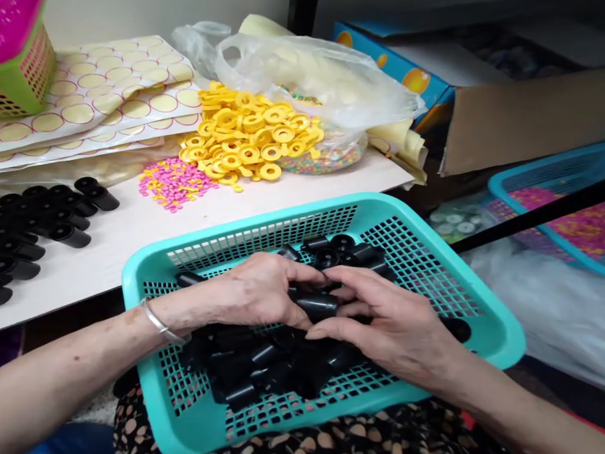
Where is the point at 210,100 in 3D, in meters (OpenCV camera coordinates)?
(-0.141, -0.258, 0.374)

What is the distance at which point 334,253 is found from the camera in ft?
1.201

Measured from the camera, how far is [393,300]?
7.74 inches

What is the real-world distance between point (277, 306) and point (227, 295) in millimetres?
39

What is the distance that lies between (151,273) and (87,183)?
20.3cm

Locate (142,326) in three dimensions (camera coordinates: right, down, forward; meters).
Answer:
(-0.113, 0.095, 0.161)

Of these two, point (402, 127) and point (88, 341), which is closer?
point (88, 341)

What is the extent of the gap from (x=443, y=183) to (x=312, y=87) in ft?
1.245

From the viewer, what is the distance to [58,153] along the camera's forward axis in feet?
0.930

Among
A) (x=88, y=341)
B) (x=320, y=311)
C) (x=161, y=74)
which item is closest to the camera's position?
(x=88, y=341)

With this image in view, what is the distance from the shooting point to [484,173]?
59.3 centimetres

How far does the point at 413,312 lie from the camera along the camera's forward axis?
0.621 feet

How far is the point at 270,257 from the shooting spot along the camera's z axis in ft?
0.668

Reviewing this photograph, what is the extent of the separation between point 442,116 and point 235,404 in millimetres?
584

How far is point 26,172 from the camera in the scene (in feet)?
0.908

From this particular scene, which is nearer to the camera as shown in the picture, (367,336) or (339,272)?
(367,336)

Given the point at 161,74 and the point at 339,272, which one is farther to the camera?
the point at 161,74

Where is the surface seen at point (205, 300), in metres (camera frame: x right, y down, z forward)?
(-0.071, 0.072, 0.175)

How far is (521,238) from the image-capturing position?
1.905ft

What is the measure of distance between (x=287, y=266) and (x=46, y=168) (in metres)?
0.389

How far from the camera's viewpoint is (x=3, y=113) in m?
0.252

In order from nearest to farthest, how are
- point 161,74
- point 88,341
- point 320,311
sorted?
point 88,341
point 320,311
point 161,74

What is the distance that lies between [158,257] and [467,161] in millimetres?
521
